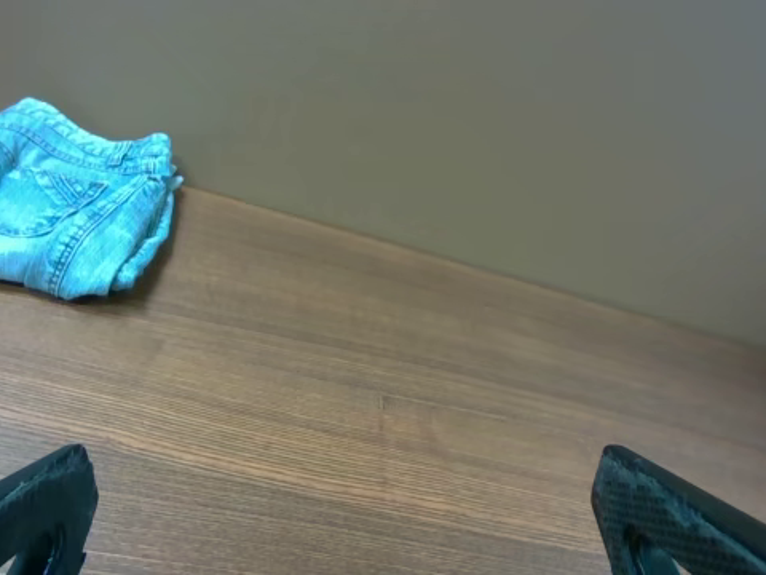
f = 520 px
### Along the direction of approach, how far does the blue garment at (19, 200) lie ahead of the tips?
(A) 19 cm
(B) 34 cm
(C) 11 cm
(B)

### If you want to line up with the blue garment, is it a left or a right move?
(A) left
(B) right
(A)

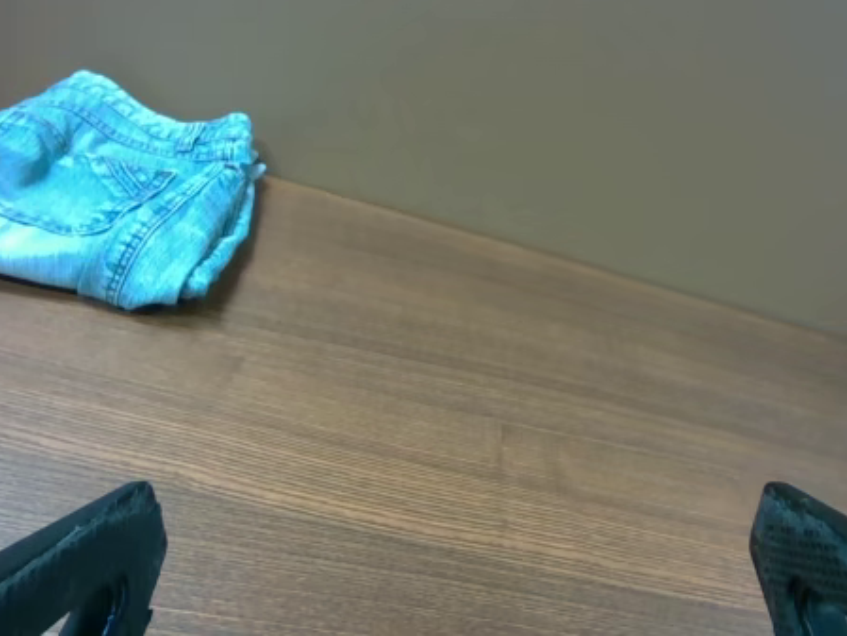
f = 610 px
### Along the direction of approach, how far does the blue garment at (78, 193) lie ahead of the tips?
(A) 16 cm
(B) 7 cm
(C) 4 cm
(D) 34 cm
(D)

### If you want to line up with the blue garment, is it a left or a right move?
(A) left
(B) right
(A)

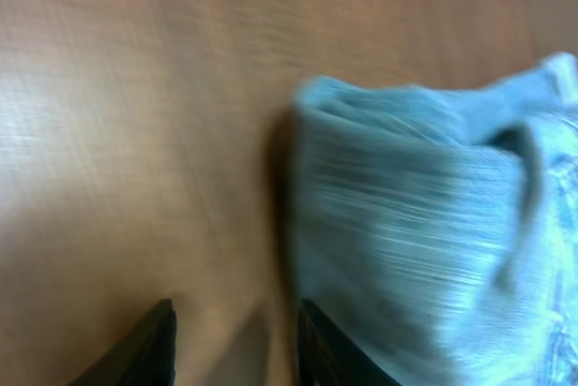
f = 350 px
### If you want to line up with the blue garment at (435, 232), is it a left or a right move?
(A) left
(B) right
(B)

